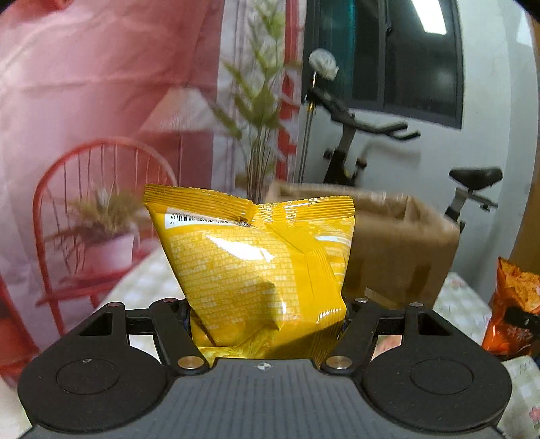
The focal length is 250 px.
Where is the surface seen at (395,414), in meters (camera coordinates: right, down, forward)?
(0.028, 0.039, 0.037)

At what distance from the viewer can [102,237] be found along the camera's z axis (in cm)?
53.6

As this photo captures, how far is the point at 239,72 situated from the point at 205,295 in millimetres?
752

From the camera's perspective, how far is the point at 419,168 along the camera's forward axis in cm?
109.2

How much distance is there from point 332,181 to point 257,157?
1.589ft

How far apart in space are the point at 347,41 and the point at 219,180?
4.802 feet

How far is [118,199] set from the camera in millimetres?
543

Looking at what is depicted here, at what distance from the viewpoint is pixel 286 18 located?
690 mm

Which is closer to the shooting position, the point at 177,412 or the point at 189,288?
the point at 177,412

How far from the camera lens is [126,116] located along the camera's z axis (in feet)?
1.582

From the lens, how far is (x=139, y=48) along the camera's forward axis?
0.428 m

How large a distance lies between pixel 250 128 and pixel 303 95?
2.528 ft

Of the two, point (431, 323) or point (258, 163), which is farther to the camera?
point (258, 163)

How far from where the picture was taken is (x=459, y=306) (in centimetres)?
46.4

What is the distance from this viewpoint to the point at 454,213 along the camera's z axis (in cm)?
80.2

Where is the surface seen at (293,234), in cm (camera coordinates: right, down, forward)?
(1.4, 0.3, 12.2)

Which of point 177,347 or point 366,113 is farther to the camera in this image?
point 366,113

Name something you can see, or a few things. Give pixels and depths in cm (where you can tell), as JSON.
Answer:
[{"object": "orange bag", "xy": [512, 310]}, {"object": "yellow bag", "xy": [255, 269], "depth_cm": 10.4}]
